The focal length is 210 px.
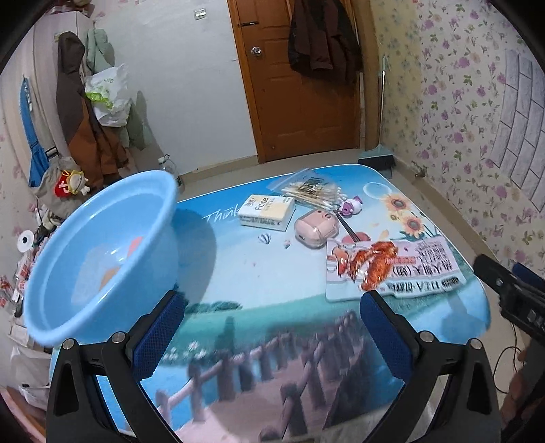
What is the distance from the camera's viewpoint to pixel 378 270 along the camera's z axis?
0.185 m

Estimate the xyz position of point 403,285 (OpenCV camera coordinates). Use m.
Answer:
(0.128, 0.052, 0.170)

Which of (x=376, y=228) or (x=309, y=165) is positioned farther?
(x=309, y=165)

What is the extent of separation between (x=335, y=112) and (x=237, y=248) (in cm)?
160.3

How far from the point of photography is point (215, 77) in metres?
1.109

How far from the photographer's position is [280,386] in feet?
0.429

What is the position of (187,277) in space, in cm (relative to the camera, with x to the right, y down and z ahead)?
(-9.9, 5.3, 22.7)

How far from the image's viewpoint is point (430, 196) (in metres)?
1.038

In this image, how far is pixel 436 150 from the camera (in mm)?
884

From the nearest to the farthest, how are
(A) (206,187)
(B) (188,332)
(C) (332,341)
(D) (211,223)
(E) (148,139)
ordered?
(C) (332,341) → (B) (188,332) → (D) (211,223) → (E) (148,139) → (A) (206,187)

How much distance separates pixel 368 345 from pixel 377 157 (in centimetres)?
142.3

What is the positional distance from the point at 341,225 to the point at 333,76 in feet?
4.522

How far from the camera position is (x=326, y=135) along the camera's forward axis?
1.542 m

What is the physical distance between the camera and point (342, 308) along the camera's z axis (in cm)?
17.3

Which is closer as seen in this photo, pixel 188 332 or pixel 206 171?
pixel 188 332

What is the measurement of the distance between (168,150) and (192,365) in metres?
1.619

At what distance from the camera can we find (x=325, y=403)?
4.48 inches

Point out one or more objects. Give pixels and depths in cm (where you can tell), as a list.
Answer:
- light blue plastic basin (98, 251): 24.7 cm
- brown jacket (89, 120)
- small pig charm (353, 206): 25.5 cm
- pink earbud case (315, 226): 22.0 cm
- picture-printed table (258, 306): 18.9 cm
- tissue pack (265, 211): 26.0 cm
